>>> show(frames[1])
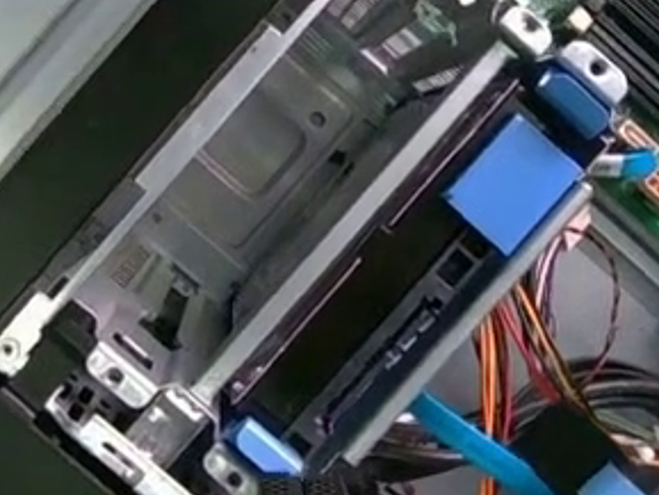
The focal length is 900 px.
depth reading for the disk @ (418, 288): 21.3 cm
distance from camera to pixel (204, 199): 35.6 cm
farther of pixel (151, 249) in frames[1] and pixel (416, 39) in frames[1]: Pixel (151, 249) in frames[1]
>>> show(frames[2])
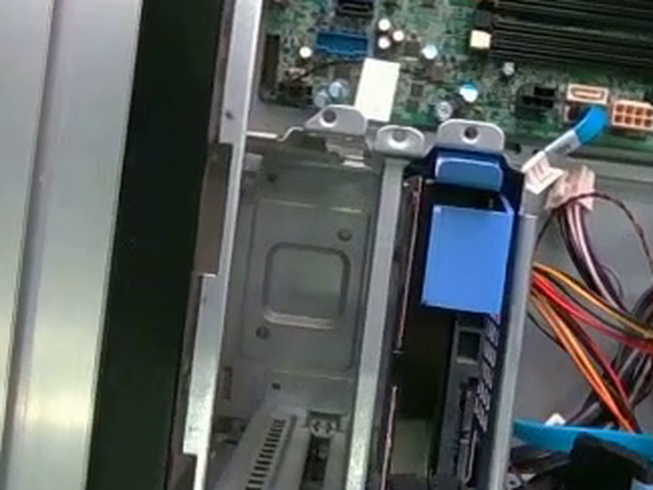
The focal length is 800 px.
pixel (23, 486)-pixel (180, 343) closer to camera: Pixel (180, 343)
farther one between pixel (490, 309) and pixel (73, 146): Pixel (73, 146)
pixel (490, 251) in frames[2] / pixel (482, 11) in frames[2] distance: 16.2 cm
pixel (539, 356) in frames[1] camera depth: 29.6 cm
